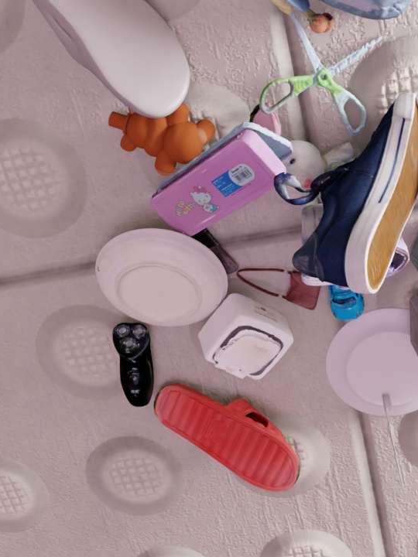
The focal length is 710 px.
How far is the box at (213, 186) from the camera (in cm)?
86.3
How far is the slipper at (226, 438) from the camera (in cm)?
109.0
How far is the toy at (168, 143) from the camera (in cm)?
90.0
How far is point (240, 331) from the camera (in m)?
0.94
